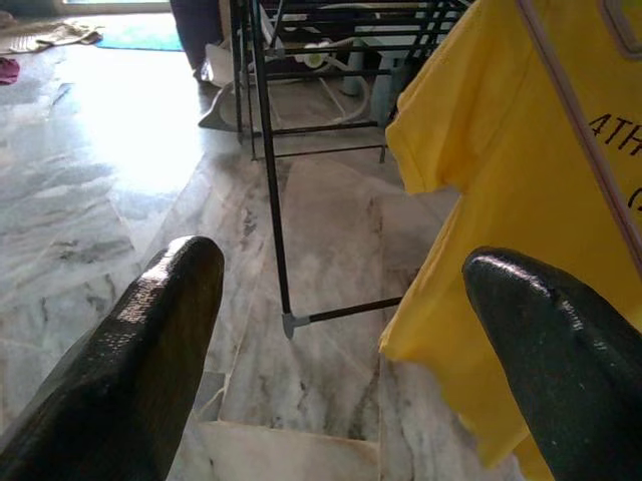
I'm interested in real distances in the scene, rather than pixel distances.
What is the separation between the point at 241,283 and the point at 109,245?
0.373 m

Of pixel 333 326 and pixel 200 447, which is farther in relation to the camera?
pixel 333 326

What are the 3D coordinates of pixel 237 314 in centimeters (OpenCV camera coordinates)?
(-21.3, 16.5, 94.6)

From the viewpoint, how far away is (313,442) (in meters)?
0.769

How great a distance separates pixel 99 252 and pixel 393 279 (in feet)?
2.475

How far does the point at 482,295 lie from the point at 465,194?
14.50 inches

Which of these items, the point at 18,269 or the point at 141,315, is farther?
the point at 18,269

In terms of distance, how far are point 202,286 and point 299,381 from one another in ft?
2.667

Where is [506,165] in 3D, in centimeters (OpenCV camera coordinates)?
(16.7, -7.3, 39.2)

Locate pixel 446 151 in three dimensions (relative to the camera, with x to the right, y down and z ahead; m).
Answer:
(0.117, -0.091, 0.414)

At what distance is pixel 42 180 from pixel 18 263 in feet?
1.113

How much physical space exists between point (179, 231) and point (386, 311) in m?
0.592

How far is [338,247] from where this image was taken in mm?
1116

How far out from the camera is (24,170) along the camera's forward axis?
49.30 inches

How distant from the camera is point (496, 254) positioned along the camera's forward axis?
9.5 cm

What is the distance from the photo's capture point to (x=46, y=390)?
0.056m

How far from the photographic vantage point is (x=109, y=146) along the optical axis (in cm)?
137.0

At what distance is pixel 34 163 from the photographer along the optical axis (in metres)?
1.279

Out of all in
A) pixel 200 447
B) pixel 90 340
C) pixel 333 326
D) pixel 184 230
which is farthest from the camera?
pixel 184 230

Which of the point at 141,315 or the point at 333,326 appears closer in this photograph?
the point at 141,315

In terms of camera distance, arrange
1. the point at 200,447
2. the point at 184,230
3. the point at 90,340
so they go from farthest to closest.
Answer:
the point at 184,230
the point at 200,447
the point at 90,340

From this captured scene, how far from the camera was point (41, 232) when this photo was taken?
1080 millimetres

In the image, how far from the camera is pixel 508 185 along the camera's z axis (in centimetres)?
39.9
